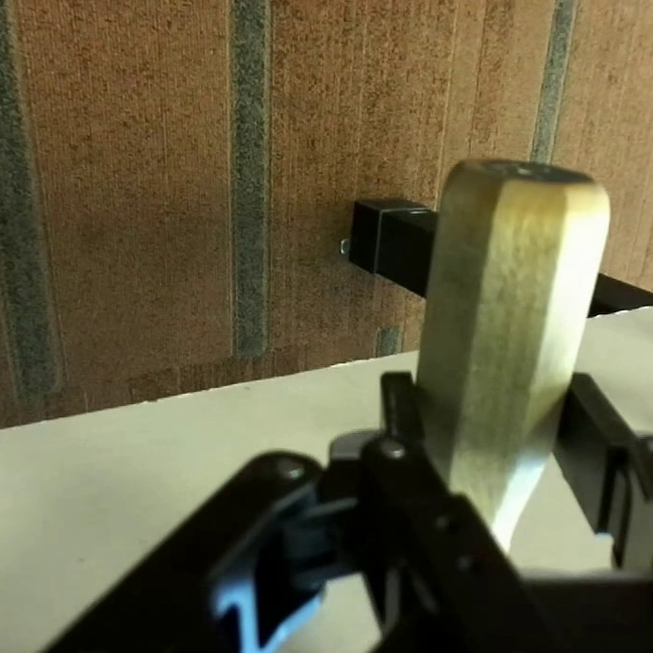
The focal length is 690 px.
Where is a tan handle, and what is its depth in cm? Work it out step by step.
Pixel: (522, 227)
Endpoints: (422, 332), (572, 367)
Apparent span = √((572 - 422)² + (367 - 332)²) = 154 px
Real span ≈ 3.3 cm
Depth = focal length × real span / apparent span = 690 × 3.3 / 154 = 14.8 cm
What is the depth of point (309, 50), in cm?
99.3
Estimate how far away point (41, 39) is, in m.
0.802
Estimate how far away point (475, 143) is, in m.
1.231
